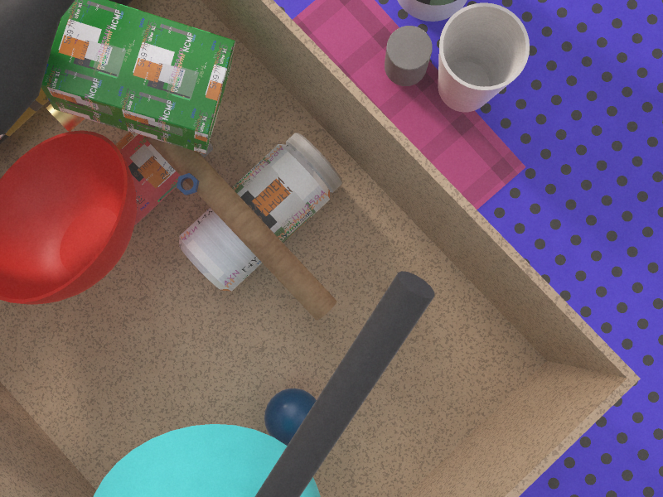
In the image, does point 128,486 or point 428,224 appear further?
point 428,224

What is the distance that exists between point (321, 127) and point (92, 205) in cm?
22.5

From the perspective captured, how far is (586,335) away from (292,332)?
0.992 ft

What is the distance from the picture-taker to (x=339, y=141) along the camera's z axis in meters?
0.749

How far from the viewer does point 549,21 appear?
2.537 feet

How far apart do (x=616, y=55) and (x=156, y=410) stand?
1.818 ft

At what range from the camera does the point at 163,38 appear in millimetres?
600

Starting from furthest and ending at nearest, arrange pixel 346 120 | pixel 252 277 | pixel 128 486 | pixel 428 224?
pixel 252 277, pixel 428 224, pixel 346 120, pixel 128 486

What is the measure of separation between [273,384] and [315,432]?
31.6cm

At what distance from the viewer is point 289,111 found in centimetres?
76.9

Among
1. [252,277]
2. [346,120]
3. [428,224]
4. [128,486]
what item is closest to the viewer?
[128,486]

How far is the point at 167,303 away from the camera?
2.479 ft

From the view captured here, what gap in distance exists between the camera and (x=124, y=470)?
0.518 metres

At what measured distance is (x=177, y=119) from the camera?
595 millimetres

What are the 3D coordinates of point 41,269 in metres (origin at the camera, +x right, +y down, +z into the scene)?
(-0.247, 0.018, 0.678)

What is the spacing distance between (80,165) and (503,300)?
15.03 inches

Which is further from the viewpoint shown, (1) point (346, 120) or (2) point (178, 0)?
(2) point (178, 0)

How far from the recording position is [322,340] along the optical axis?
2.457ft

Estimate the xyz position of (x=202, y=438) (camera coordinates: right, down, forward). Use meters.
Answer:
(-0.084, 0.125, 0.523)

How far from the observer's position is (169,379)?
2.458 feet

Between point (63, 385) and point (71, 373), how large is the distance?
14 mm

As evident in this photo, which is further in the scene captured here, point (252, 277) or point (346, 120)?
point (252, 277)

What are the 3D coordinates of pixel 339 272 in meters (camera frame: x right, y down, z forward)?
(0.007, 0.022, 0.754)
